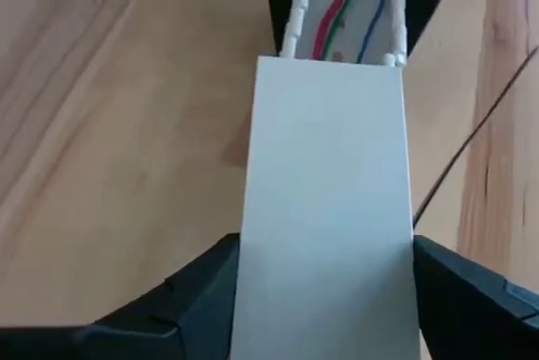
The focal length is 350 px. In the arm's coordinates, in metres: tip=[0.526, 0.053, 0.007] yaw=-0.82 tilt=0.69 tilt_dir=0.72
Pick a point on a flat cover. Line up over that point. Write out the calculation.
Flat cover: at (325, 207)
Where the gripper would land: (336, 252)
Error right in the picture ≈ -0.006 m
Error up in the picture ≈ 0.008 m
Picture right, in the arm's axes = (cos(yaw), sin(yaw)) = (cos(-0.82), sin(-0.82)) = (0.682, -0.731)
Picture up, in the arm's axes = (-sin(yaw), cos(yaw)) = (0.731, 0.682)
Move = error right × picture right + error up × picture up = -0.006 × (0.682, -0.731) + 0.008 × (0.731, 0.682) = (0.002, 0.010) m
New position = tip + move = (0.526, 0.053) + (0.002, 0.010) = (0.528, 0.063) m
Distance to move = √(0.002² + 0.010²) = 0.010 m
Lined up before moving (within 0.02 m)? 0.010 < 0.02, so yes
